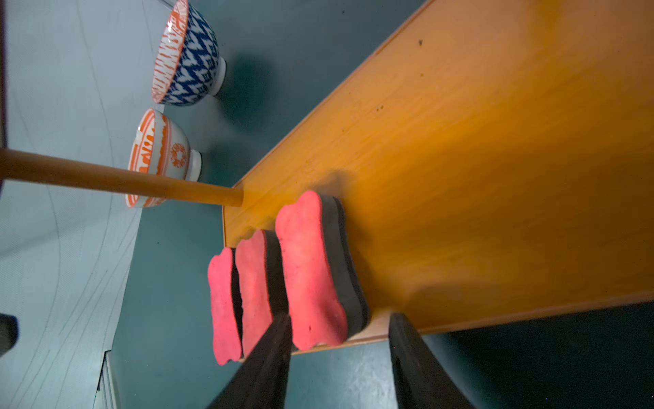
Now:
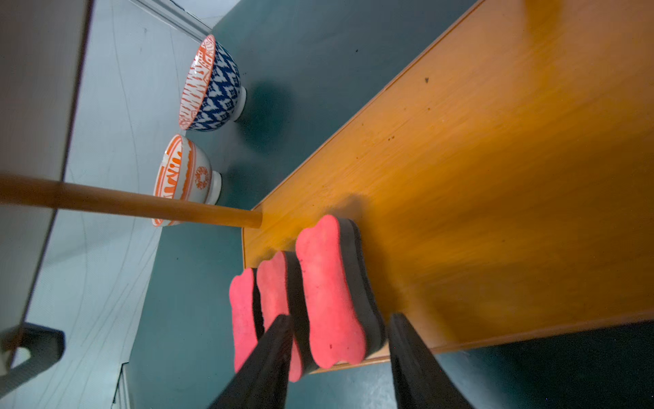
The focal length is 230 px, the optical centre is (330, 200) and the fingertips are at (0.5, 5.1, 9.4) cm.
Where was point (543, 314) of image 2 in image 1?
[533, 294]
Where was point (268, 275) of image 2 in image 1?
[247, 255]
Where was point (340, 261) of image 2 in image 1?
[321, 240]
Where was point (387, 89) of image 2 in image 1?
[377, 53]
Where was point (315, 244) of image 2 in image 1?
[295, 222]
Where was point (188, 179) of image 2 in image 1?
[163, 156]
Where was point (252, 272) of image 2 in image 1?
[231, 252]
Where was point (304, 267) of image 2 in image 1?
[284, 246]
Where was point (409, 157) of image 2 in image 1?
[398, 125]
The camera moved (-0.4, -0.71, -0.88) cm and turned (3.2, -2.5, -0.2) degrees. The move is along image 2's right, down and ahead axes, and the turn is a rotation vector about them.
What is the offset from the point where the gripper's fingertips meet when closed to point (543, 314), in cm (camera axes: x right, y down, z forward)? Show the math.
In image 1: (533, 294)
Lens distortion: small
Corrected for the turn = (533, 294) rotated by (-3.2, 2.5, 0.2) degrees = (557, 314)
Parallax in x = 557 − 543 = 14 px
Pixels from centre = 557 − 330 = 227 px
Depth = (focal length × move right − pixels from centre × move ahead) ÷ parallax = (230 × (-0.4) − 227 × (-0.88)) ÷ 14 = (-92 − (-199.76)) ÷ 14 = 107.76 ÷ 14 = 7.7 cm
Right of the camera ≈ 7.1 cm
Down from the camera ≈ 3.6 cm
From the fingertips = (right, down, depth) − fingertips = (7.1, 3.6, 7.7) − (0.5, 5.1, 9.4) = (6.6, -1.5, -1.7) cm
Between the fingers? no
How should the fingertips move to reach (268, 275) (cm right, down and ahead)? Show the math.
In image 1: (247, 255)
Lens distortion: small
Corrected for the turn = (247, 255) rotated by (-3.2, 2.5, 0.2) degrees = (257, 268)
Parallax in x = 257 − 268 = -11 px
Pixels from centre = 257 − 330 = -73 px
Depth = (focal length × move right − pixels from centre × move ahead) ÷ parallax = (230 × (-0.4) − (-73) × (-0.88)) ÷ (-11) = (-92 − 64.24) ÷ (-11) = -156.24 ÷ (-11) = 14.2 cm
Right of the camera ≈ -3.9 cm
Down from the camera ≈ 4.3 cm
From the fingertips = (right, down, depth) − fingertips = (-3.9, 4.3, 14.2) − (0.5, 5.1, 9.4) = (-4.4, -0.8, 4.8) cm
Between the fingers? no
